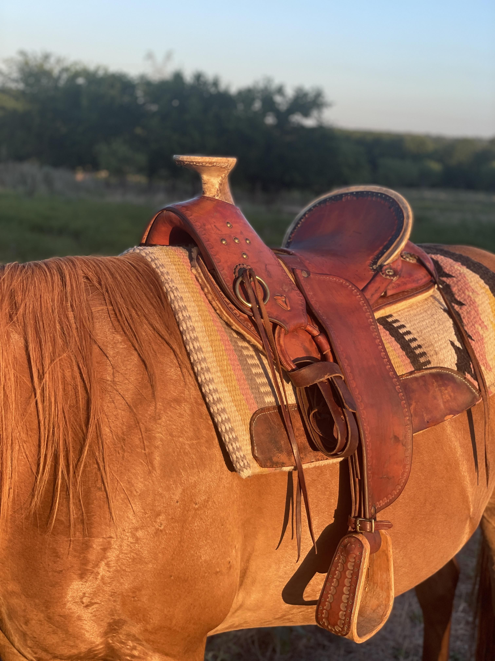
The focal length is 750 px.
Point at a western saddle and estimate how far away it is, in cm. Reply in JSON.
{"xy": [326, 357], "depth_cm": 135.9}
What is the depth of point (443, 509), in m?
1.49
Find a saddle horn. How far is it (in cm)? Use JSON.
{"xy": [211, 174], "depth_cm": 142.2}
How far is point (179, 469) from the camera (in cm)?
121.8
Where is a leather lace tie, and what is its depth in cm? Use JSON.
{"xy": [284, 406], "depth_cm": 127.5}
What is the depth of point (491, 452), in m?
1.64
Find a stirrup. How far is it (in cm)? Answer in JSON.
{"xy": [357, 588], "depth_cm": 129.6}
